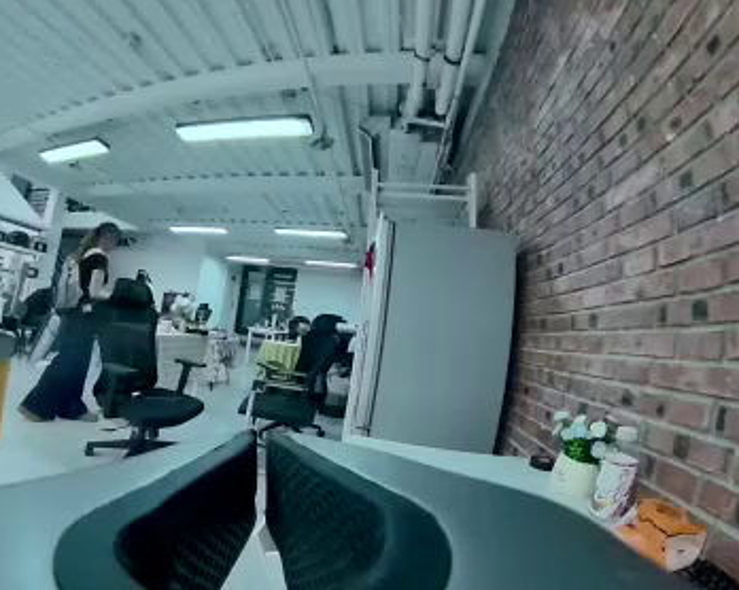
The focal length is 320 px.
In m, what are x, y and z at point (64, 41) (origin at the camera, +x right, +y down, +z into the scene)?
(-2.196, -2.051, 1.323)

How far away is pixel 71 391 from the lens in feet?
5.34

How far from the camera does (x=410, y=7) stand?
1.60 metres

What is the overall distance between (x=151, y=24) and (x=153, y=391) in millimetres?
2571

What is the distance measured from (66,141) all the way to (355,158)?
3514 millimetres

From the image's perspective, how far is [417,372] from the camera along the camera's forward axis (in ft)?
4.07

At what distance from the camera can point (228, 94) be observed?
2090 mm

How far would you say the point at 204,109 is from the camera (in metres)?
2.46

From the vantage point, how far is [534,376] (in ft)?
3.83

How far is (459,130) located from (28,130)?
4604 millimetres

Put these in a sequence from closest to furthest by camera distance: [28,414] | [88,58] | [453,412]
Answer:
[453,412], [28,414], [88,58]

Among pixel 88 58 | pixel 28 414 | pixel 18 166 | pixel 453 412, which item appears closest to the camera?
pixel 453 412

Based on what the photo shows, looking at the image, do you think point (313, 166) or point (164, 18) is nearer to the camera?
point (164, 18)

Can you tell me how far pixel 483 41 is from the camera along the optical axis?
1589 mm

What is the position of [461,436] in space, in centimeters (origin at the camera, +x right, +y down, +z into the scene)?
(36.9, 53.1, 122.5)

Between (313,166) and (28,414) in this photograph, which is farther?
(313,166)

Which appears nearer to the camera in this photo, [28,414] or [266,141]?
[28,414]

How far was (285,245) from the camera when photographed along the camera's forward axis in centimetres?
426.4

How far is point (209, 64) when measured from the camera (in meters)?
1.94

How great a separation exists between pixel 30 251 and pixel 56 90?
248.7 cm

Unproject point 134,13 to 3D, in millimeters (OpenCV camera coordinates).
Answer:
(-1433, -1966, 1337)

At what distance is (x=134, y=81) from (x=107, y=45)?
454 millimetres

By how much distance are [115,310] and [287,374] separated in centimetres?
138.1
